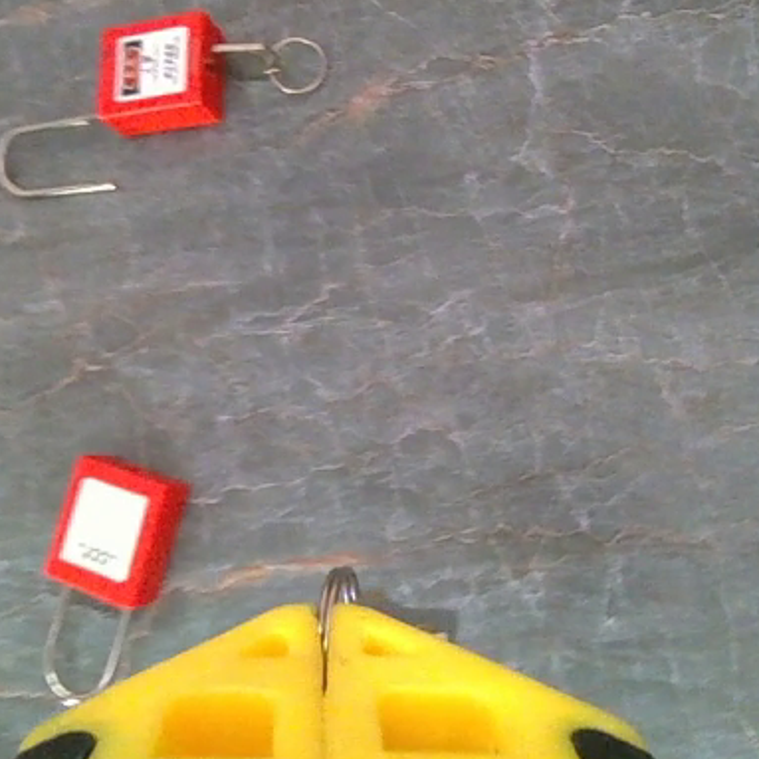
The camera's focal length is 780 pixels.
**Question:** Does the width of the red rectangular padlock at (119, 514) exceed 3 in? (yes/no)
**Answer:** no

